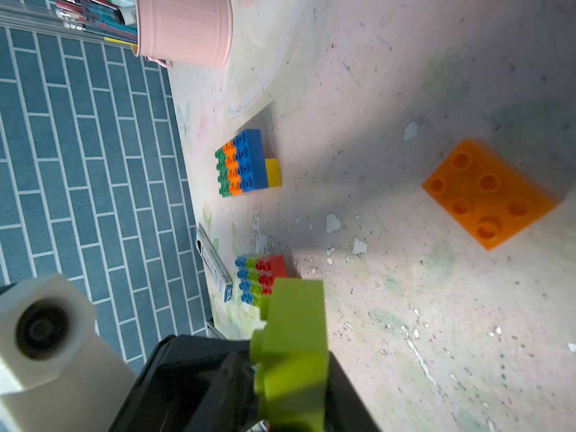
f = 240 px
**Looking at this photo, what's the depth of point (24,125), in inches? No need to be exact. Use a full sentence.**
Point (24,125) appears at a camera distance of 20 in.

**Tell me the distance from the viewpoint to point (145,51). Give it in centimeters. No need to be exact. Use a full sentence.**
Point (145,51) appears at a camera distance of 30 cm.

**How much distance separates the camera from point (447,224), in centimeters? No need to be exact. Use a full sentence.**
Point (447,224) lies at roughly 16 cm from the camera.

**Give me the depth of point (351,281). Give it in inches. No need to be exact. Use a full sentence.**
The estimated depth of point (351,281) from the camera is 9 in.

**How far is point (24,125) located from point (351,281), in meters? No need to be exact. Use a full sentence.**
The estimated distance from point (351,281) to point (24,125) is 0.74 m.

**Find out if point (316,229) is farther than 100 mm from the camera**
yes

